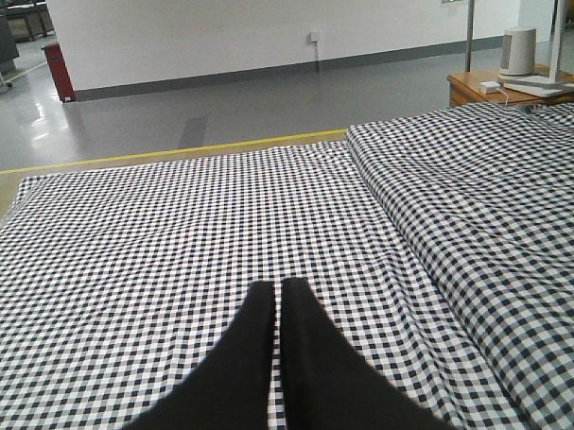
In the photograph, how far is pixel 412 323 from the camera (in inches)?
28.78

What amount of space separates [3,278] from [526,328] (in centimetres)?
99.0

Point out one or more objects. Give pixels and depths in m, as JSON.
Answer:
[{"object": "bed", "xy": [176, 223], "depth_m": 1.124}]

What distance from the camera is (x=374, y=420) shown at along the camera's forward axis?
0.063 metres

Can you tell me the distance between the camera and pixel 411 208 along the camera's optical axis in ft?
3.106

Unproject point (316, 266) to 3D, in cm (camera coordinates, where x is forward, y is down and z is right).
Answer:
(91.0, 9.9, 5.6)

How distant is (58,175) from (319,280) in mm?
1047

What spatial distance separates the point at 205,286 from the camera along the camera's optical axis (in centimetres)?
88.9

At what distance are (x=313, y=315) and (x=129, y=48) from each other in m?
4.800

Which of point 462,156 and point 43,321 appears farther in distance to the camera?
point 462,156

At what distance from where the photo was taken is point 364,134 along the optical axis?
4.399 feet

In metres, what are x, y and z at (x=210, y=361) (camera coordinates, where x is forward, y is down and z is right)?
(0.080, 0.025, -0.013)

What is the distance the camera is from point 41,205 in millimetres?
1311

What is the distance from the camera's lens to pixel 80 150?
3321 millimetres

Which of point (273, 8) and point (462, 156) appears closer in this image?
point (462, 156)

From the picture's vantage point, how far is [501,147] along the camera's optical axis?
1.096 m

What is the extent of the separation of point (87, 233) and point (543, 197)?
38.97 inches

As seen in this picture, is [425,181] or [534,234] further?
[425,181]
